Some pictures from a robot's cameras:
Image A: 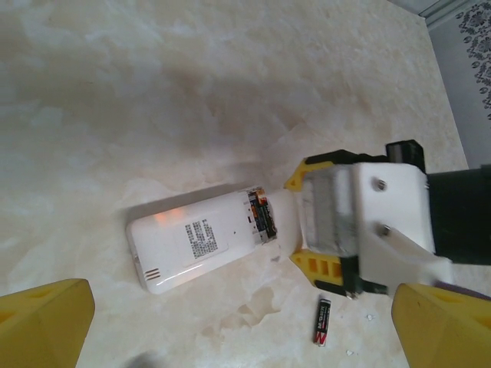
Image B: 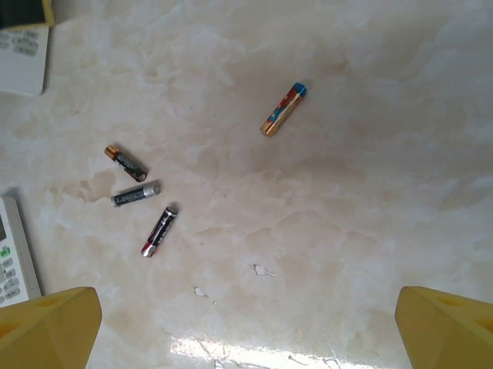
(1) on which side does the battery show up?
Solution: left
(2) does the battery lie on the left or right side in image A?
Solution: right
